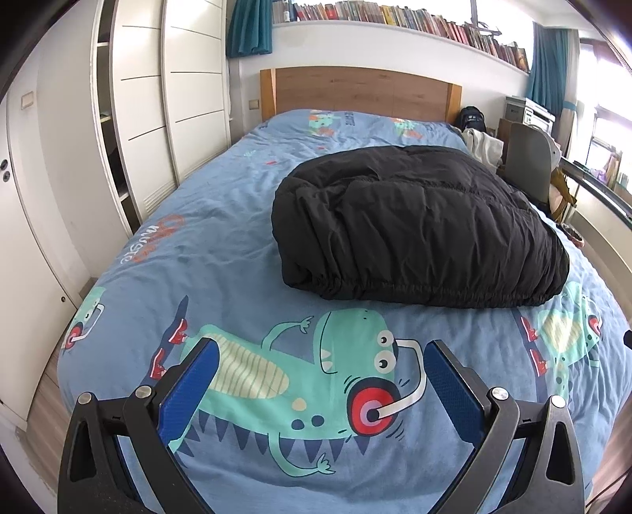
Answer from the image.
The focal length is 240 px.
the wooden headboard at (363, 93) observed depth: 147 cm
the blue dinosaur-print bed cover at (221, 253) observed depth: 44 cm
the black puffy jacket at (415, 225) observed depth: 29 cm
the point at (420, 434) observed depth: 21 cm
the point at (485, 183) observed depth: 35 cm
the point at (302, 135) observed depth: 125 cm
